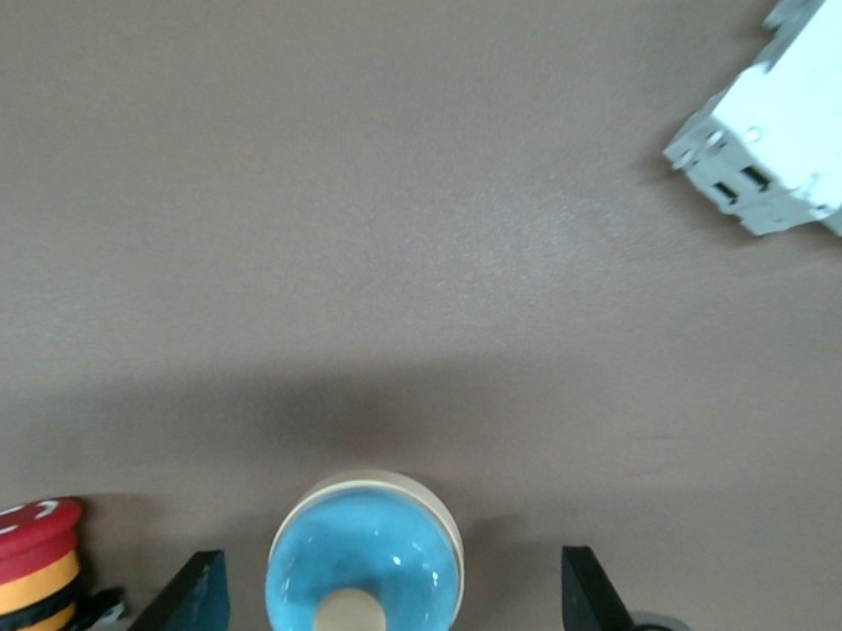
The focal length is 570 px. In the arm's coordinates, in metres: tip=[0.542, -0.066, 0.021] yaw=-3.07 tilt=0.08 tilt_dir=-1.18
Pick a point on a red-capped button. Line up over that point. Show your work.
Red-capped button: at (13, 542)
Spot straight below the gripper: (394, 559)
Error right in the image ≈ -0.110 m
Error up in the image ≈ 0.005 m
Image right, in the arm's axes = (cos(yaw), sin(yaw)) = (cos(-3.07), sin(-3.07)) = (-0.997, -0.072)
Image up, in the arm's axes = (-sin(yaw), cos(yaw)) = (0.072, -0.997)
Move = error right · image right + error up · image up = -0.110 · (-0.997, -0.072) + 0.005 · (0.072, -0.997) = (0.110, 0.003) m
New position = tip + move = (0.542, -0.066) + (0.110, 0.003) = (0.652, -0.063) m
Length of the move = √(0.110² + 0.003²) = 0.110 m
Already lined up (within 0.02 m)? 0.110 ≥ 0.02, so no
